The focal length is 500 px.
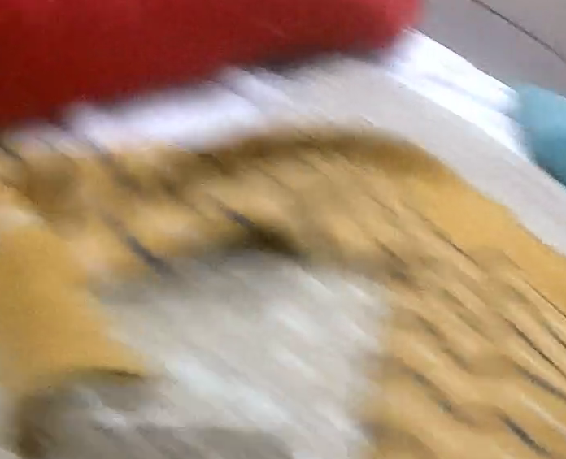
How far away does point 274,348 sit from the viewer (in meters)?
0.198

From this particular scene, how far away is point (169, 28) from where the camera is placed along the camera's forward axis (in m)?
0.315

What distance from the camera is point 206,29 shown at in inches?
13.68

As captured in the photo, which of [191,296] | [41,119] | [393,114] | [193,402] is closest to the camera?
[193,402]

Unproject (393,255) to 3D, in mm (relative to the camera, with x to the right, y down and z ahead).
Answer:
(61, 13, 276)

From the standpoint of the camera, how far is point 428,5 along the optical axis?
190.1cm

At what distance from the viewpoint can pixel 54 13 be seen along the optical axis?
0.226 metres

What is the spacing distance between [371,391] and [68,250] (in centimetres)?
13.6

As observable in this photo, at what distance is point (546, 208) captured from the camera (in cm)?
54.7

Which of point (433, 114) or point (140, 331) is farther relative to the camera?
point (433, 114)

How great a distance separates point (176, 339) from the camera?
180mm

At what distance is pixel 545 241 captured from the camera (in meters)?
0.457

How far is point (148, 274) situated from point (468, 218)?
0.265 meters

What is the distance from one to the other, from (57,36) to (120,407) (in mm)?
198

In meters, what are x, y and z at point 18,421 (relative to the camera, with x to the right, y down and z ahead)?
(-0.082, 0.056, 0.131)

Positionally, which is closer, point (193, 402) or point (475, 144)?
point (193, 402)

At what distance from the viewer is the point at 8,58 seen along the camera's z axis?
0.215 meters

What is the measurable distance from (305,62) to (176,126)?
0.265m

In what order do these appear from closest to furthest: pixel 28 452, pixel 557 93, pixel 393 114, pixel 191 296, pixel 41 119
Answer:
pixel 28 452, pixel 191 296, pixel 41 119, pixel 393 114, pixel 557 93

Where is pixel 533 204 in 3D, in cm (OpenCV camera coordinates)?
(28.9, -4.2, 53.2)

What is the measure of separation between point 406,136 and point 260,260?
0.302m

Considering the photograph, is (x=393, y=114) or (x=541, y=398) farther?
(x=393, y=114)
